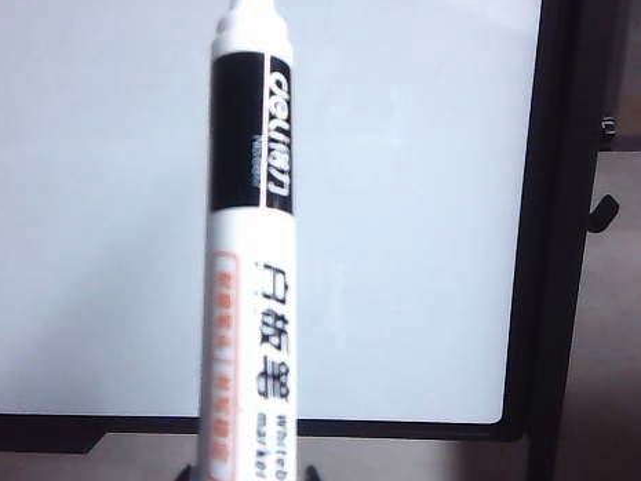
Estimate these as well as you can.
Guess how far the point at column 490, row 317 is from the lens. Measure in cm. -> 43.3 centimeters from the camera.
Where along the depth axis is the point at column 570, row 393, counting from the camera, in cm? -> Approximately 156.0 centimeters.
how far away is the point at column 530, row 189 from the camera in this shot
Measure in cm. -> Roughly 38.9 centimeters.
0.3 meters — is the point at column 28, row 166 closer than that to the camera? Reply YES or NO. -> NO.
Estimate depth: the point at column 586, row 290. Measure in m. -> Somewhere near 1.991 meters.
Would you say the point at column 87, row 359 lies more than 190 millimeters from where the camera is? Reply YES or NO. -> YES.
